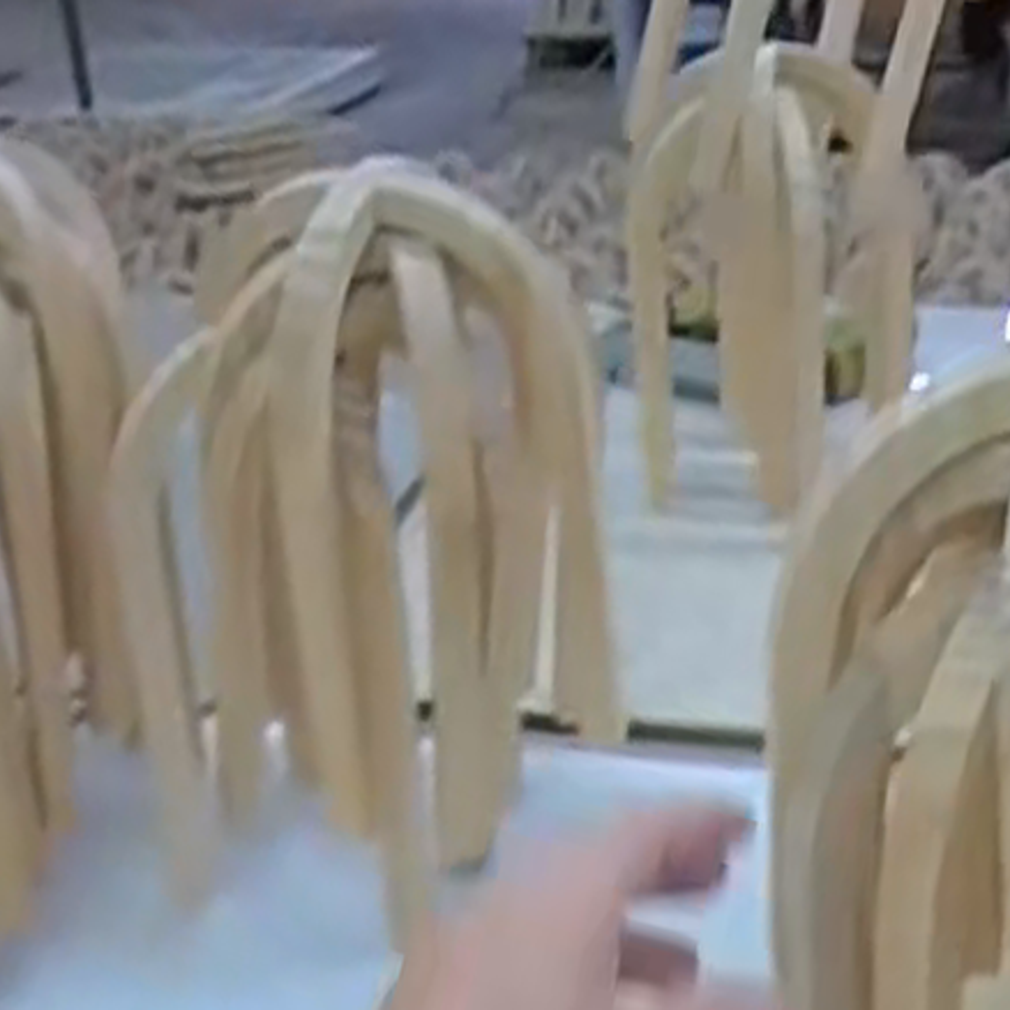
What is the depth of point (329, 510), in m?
0.644
